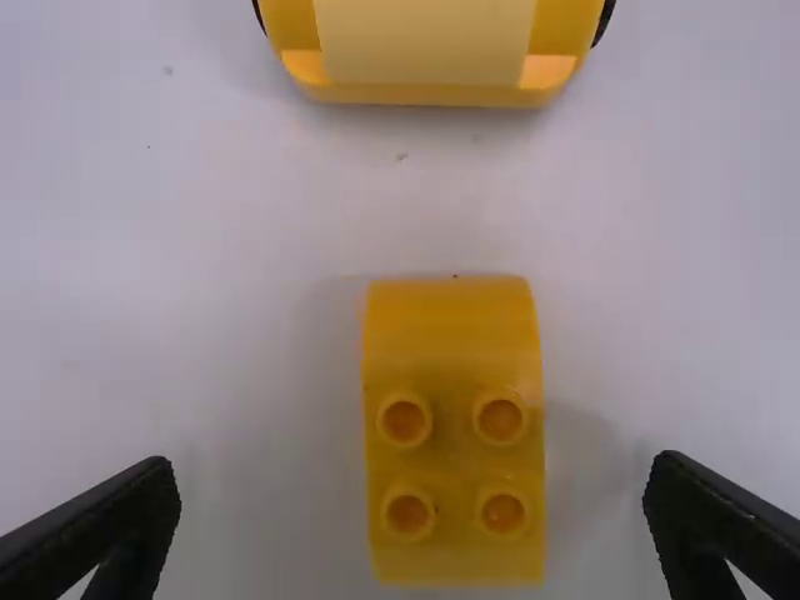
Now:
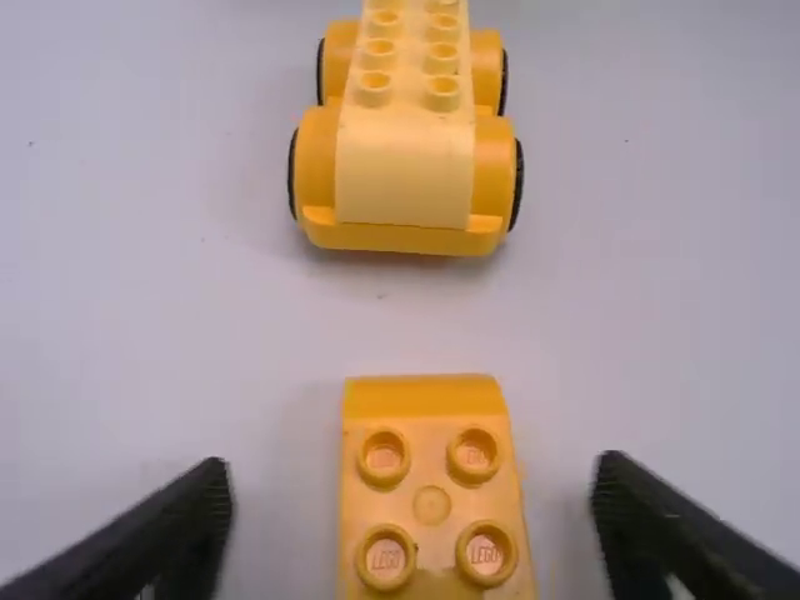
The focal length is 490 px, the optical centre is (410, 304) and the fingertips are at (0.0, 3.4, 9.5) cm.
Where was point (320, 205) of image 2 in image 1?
[304, 49]
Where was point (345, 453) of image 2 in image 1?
[365, 407]
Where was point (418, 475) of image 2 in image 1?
[441, 428]
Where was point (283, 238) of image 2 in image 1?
[264, 65]
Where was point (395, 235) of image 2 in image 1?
[413, 94]
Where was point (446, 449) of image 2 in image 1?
[469, 406]
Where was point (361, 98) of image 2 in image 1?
out of view
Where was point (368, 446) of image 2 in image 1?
[390, 398]
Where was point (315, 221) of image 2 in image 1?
[301, 78]
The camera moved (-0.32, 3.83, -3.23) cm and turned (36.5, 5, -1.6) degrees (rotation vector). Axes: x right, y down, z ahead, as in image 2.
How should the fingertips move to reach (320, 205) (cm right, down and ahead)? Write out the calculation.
In image 1: (304, 49)
Lens distortion: small
Without the rotation = (304, 49) rotated by (-36.5, -5, 1.6) degrees = (273, 377)
Parallax in y = 377 - 205 = 172 px
Pixels from centre = 377 - 304 = 73 px
Depth = (focal length · move down - pixels from centre · move ahead) / parallax = (490 · 3.83 - 73 · (-3.23)) / 172 = (1876.7 - (-235.79)) / 172 = 2112.49 / 172 = 12.3 cm
Right of the camera = (x - centre x) · depth / focal length = (320 - 410) · 12.3 / 490 = -2.3 cm
Down from the camera = (y - centre y) · depth / focal length = (205 - 304) · 12.3 / 490 = -2.5 cm
From the fingertips = (right, down, depth) - fingertips = (-2.3, -2.5, 12.3) - (0.0, 3.4, 9.5) = (-2.3, -5.9, 2.8) cm
Between the fingers? no
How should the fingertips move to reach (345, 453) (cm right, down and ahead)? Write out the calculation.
In image 1: (365, 407)
Lens distortion: small
Without the rotation = (365, 407) rotated by (-36.5, -5, 1.6) degrees = (277, 859)
Parallax in y = 859 - 453 = 406 px
Pixels from centre = 859 - 304 = 555 px
Depth = (focal length · move down - pixels from centre · move ahead) / parallax = (490 · 3.83 - 555 · (-3.23)) / 406 = (1876.7 - (-1792.65)) / 406 = 3669.35 / 406 = 9.0 cm
Right of the camera = (x - centre x) · depth / focal length = (345 - 410) · 9.0 / 490 = -1.2 cm
Down from the camera = (y - centre y) · depth / focal length = (453 - 304) · 9.0 / 490 = 2.7 cm
From the fingertips = (right, down, depth) - fingertips = (-1.2, 2.7, 9.0) - (0.0, 3.4, 9.5) = (-1.2, -0.7, -0.5) cm
Between the fingers? yes
